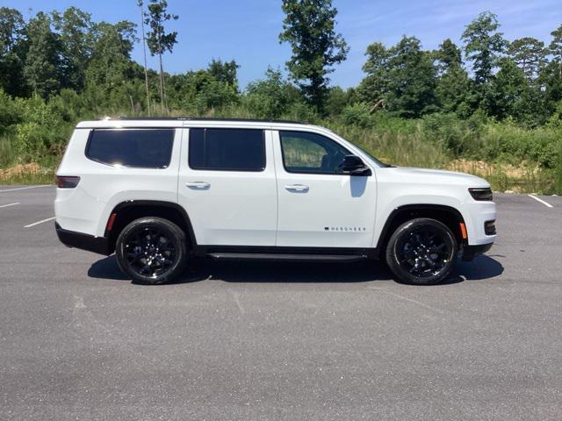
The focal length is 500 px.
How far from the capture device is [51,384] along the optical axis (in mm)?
3648

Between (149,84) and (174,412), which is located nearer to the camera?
(174,412)

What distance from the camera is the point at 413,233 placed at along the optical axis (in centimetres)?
598

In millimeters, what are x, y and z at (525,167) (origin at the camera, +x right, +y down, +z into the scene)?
(9605, -1707, 19625)

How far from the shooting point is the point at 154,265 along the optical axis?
6.02 meters

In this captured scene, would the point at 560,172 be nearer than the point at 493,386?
No

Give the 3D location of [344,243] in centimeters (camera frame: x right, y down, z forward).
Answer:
(76, 39, 593)

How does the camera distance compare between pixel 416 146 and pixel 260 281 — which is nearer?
pixel 260 281

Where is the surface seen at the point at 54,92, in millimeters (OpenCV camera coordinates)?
(-26417, -13798, 58375)

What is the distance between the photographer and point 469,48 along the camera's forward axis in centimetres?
3322

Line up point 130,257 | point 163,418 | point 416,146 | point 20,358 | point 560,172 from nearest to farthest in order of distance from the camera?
point 163,418, point 20,358, point 130,257, point 560,172, point 416,146

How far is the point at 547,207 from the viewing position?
12.8m

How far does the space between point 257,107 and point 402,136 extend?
9590 mm

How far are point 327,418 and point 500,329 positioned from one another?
2324 mm

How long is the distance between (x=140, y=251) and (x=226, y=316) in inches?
62.3

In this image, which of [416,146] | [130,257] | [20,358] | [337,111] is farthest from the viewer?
[337,111]

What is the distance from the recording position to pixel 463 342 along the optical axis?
441cm

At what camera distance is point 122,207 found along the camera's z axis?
5.86m

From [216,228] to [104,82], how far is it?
192ft

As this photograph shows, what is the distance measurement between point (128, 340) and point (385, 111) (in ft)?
145

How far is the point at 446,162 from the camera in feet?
65.6

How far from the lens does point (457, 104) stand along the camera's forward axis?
35.1 metres

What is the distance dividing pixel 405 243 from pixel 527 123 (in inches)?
1248
